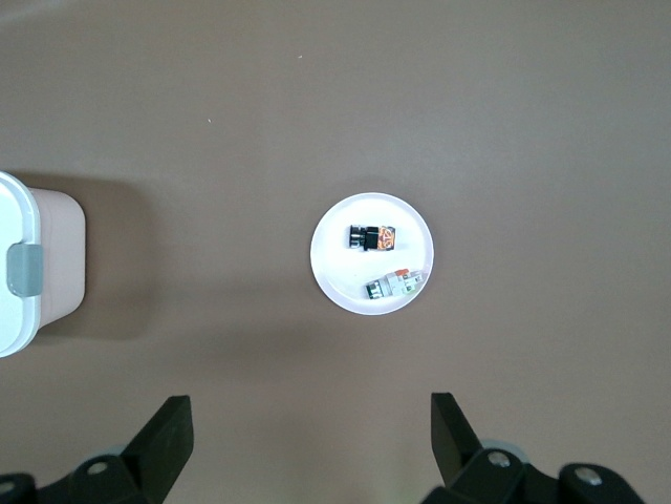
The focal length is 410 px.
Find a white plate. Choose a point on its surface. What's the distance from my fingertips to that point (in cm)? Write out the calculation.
Where the fingertips would meet: at (311, 401), depth ≈ 16.4 cm
White plate: at (343, 270), depth ≈ 62.9 cm
Forward = object depth - fingertip depth = 62.9 - 16.4 = 46.5 cm
Right of the fingertips ≈ 1.9 cm
Down from the fingertips ≈ -3.4 cm
Distance = sqrt(forward^2 + right^2 + down^2) = sqrt(46.5^2 + 1.9^2 + (-3.4)^2) = 46.7 cm
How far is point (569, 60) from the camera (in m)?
0.587
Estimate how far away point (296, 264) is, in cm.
63.5
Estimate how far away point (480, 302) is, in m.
0.629
